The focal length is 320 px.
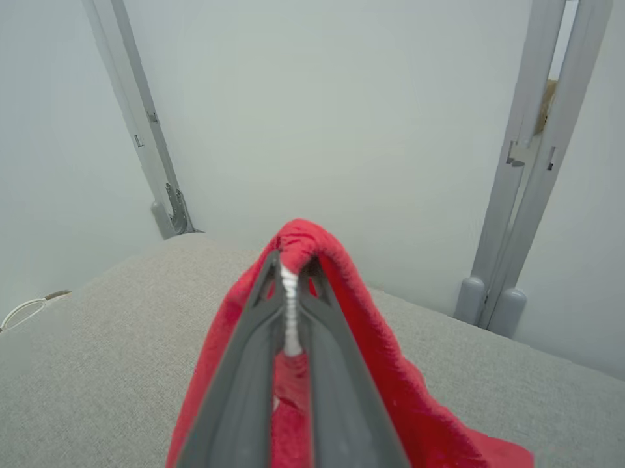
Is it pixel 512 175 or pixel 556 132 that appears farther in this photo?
pixel 512 175

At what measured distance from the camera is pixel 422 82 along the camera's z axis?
494 mm

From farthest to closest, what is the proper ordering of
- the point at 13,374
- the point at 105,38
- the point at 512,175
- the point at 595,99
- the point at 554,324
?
1. the point at 105,38
2. the point at 554,324
3. the point at 512,175
4. the point at 595,99
5. the point at 13,374

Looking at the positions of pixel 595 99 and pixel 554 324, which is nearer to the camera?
pixel 595 99

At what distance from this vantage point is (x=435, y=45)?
463mm

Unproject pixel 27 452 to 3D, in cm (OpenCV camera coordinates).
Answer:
(-26.6, 20.7, 26.4)

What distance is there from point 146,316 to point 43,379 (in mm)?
128

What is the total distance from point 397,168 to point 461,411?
41.1 centimetres

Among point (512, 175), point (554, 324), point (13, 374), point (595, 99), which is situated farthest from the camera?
point (554, 324)

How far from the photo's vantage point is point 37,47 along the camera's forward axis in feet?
1.828

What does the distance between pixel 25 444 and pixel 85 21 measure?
2.488 feet

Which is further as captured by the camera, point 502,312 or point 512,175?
point 502,312

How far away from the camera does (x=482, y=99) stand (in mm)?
487

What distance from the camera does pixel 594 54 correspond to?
402mm

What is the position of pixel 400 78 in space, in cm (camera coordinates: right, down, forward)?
(13.2, -23.5, 49.5)

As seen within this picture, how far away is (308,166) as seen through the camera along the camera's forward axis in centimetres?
65.0

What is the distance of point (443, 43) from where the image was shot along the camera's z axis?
0.462 meters

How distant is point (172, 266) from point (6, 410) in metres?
0.266

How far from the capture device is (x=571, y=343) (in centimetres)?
57.5

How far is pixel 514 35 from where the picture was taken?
0.435 metres

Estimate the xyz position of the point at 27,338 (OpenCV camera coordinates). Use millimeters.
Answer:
(-380, 141, 383)

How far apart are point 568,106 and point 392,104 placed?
0.226 meters

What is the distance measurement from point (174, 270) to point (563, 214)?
59.5 cm
